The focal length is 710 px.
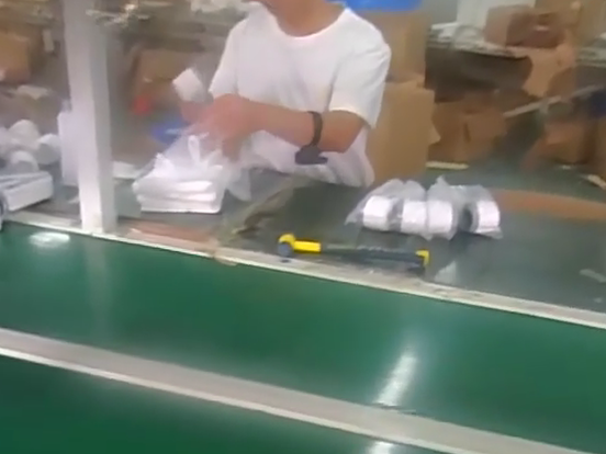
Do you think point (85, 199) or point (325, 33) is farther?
point (325, 33)

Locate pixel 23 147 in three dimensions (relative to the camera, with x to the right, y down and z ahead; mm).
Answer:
(-550, -156, 1464)

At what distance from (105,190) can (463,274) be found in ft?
2.10

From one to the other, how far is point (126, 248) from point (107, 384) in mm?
557

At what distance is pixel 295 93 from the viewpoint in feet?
5.43

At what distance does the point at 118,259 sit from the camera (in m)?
1.19

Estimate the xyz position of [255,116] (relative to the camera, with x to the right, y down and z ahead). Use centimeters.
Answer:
(-9.5, -22.5, 147.4)

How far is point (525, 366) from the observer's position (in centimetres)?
106.0

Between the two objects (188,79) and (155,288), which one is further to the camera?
(188,79)

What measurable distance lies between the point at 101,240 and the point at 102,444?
0.63 metres

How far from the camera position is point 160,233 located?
1.20m

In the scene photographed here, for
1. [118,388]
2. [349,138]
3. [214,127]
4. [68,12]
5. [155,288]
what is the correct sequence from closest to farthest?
[118,388], [68,12], [155,288], [214,127], [349,138]

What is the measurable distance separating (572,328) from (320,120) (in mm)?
720

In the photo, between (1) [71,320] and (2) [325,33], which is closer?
(1) [71,320]

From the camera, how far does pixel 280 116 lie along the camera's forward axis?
58.62 inches

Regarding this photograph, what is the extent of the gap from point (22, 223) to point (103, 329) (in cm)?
22.8

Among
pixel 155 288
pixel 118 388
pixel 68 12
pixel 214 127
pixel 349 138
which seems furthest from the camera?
pixel 349 138

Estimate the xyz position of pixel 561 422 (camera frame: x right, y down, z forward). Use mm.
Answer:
(394, 299, 1046)

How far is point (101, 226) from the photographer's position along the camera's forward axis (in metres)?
1.20

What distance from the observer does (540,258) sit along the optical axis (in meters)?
1.29

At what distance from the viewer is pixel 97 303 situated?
1.27 meters

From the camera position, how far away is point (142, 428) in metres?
0.62

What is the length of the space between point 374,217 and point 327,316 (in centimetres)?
21.2
